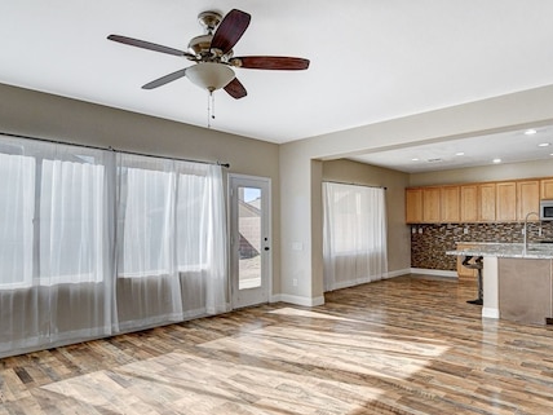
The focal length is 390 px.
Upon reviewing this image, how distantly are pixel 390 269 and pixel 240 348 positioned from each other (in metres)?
6.40

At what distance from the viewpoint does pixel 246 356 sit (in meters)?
3.83

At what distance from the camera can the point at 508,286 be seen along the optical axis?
538cm

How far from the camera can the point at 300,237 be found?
6364 millimetres

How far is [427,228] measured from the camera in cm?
1030

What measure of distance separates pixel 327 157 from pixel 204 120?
2002mm

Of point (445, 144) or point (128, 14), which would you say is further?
point (445, 144)

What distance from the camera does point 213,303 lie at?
213 inches

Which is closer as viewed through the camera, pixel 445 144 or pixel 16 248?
pixel 16 248

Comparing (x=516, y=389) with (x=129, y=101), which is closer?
(x=516, y=389)

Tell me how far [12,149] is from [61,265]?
1.26 meters

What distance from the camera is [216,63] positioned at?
8.58ft

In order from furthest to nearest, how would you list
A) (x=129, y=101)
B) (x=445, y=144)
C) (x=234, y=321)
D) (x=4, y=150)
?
(x=445, y=144) → (x=234, y=321) → (x=129, y=101) → (x=4, y=150)

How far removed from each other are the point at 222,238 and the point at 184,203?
0.78m

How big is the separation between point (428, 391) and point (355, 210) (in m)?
5.65

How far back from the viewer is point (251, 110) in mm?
4770

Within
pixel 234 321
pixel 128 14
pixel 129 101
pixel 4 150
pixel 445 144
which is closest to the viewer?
pixel 128 14

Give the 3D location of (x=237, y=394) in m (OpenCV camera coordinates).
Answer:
(-0.31, 1.45, 2.95)

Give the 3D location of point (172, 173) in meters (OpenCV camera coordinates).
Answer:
(-1.36, -0.43, 5.05)

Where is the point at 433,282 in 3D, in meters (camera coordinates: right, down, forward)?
(3.47, 1.68, 8.82)

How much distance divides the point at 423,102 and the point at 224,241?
122 inches

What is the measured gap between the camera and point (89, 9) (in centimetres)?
255

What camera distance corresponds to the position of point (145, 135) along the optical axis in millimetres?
4901
